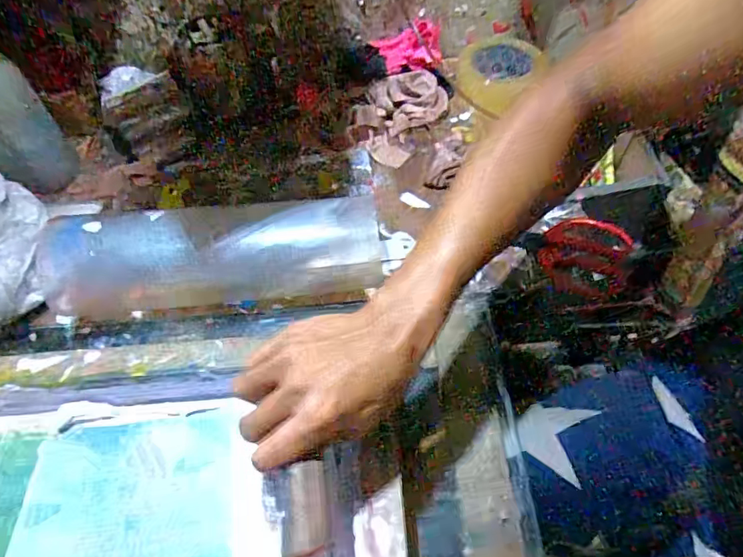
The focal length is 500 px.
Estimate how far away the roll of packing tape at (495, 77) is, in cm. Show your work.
Endpoints: (470, 104), (531, 43)
Actual span ≈ 11.2 cm
Apparent span = sqrt((531 - 470)^2 + (104 - 43)^2) = 86 px
Depth = focal length * actual span / apparent span = 500 * 11.2 / 86 = 65.1 cm
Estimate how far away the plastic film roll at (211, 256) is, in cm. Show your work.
Endpoints: (43, 271), (380, 245)
Actual span ≈ 33.1 cm
Apparent span = sqrt((380 - 43)^2 + (271 - 245)^2) = 338 px
Depth = focal length * actual span / apparent span = 500 * 33.1 / 338 = 49.0 cm
